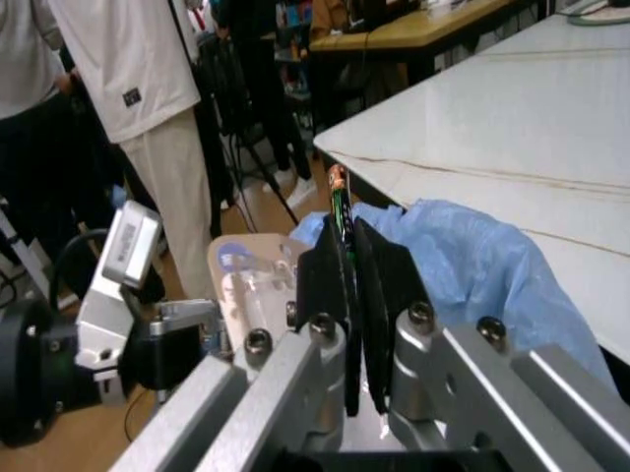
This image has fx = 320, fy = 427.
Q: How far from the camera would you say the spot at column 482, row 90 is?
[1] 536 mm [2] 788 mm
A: 1
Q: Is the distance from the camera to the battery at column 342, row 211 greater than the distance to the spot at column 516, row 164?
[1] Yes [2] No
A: 2
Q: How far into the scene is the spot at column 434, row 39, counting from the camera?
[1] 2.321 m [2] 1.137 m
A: 2
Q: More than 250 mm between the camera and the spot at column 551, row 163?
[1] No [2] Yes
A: 2
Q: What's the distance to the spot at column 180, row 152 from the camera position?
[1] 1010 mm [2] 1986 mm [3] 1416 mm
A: 1
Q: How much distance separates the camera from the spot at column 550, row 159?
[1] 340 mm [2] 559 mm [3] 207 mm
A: 1
